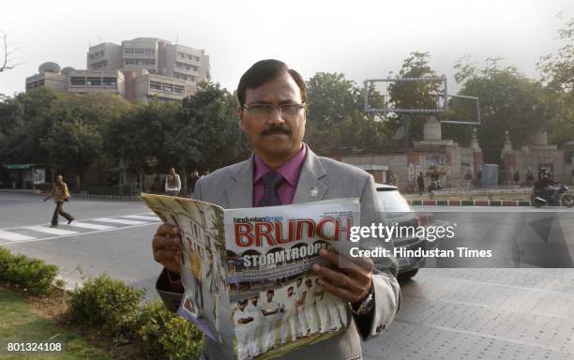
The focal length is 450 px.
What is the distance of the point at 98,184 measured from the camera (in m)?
41.9

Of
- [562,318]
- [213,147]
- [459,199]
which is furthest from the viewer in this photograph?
[213,147]

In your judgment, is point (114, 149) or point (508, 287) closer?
point (508, 287)

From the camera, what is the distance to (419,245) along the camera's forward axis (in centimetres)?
572

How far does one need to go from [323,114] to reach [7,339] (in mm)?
42241

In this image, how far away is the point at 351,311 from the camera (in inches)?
56.5

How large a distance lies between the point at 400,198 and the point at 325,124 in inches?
1503

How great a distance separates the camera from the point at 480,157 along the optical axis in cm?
3462

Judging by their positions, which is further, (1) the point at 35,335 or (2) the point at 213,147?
(2) the point at 213,147

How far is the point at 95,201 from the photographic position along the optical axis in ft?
83.9

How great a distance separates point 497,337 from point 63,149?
34.9 metres

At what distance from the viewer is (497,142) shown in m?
41.0

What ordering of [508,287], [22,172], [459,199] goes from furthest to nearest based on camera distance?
[22,172] > [459,199] > [508,287]

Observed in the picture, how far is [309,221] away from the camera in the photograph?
1.21 metres

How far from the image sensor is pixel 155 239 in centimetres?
155

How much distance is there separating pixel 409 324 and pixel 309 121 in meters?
37.1

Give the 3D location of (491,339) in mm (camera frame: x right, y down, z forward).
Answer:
(1954, 1525, 4301)

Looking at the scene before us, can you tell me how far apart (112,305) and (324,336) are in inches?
127

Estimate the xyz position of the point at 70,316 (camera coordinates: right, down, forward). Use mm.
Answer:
(-2048, 1293, 4273)

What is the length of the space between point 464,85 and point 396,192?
42083 millimetres

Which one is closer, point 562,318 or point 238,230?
point 238,230

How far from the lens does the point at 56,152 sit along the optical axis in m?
34.1

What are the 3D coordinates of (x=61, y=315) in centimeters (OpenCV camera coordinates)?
(-219, 131, 438)
